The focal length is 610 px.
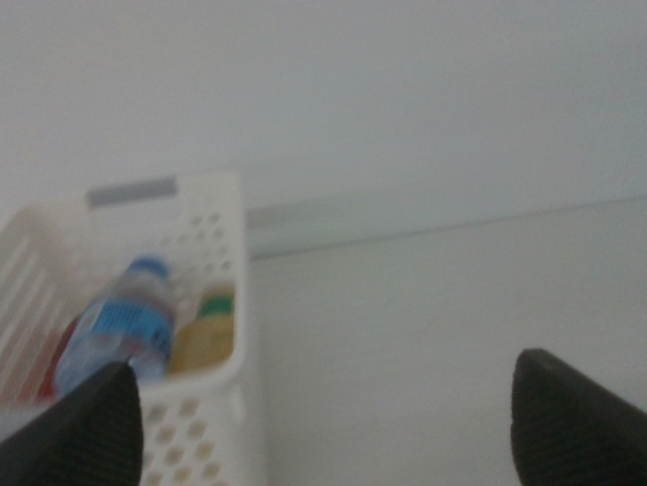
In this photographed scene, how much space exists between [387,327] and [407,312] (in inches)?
0.90

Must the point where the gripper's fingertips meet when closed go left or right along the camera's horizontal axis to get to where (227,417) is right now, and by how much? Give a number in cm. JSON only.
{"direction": "left", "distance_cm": 4.6}

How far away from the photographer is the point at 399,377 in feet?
1.409

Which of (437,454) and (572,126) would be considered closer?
(437,454)

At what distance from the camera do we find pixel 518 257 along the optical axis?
0.524 meters

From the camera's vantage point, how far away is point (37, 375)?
44.3 centimetres

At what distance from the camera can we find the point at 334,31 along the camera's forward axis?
0.515 meters

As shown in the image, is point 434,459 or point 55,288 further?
point 55,288

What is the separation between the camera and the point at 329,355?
0.458m

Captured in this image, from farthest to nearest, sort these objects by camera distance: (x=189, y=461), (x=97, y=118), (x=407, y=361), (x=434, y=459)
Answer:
1. (x=97, y=118)
2. (x=407, y=361)
3. (x=434, y=459)
4. (x=189, y=461)

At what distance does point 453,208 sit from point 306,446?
30.1 cm

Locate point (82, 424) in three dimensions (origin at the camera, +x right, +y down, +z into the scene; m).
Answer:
(-0.037, 0.028, 0.092)

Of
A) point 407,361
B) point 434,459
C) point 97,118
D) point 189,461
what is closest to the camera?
point 189,461

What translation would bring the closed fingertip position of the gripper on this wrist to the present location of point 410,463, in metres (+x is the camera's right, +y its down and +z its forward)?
(0.052, 0.102, 0.252)

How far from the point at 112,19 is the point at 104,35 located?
0.015 meters

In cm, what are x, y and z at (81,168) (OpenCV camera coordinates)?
(-21.8, -6.8, 54.7)

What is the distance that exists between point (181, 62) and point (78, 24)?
0.084 metres

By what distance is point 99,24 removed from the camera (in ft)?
1.602

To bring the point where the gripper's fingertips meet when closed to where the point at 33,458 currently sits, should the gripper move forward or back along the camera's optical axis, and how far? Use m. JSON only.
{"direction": "back", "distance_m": 0.038}

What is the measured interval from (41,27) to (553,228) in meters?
0.462

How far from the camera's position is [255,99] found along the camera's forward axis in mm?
541

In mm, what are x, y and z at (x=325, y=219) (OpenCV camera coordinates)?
(2, -23, 601)

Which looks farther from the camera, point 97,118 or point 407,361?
point 97,118

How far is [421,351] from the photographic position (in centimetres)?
44.8

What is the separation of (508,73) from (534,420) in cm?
46.7

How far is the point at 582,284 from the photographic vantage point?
18.52 inches

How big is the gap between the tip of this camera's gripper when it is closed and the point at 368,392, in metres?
0.313
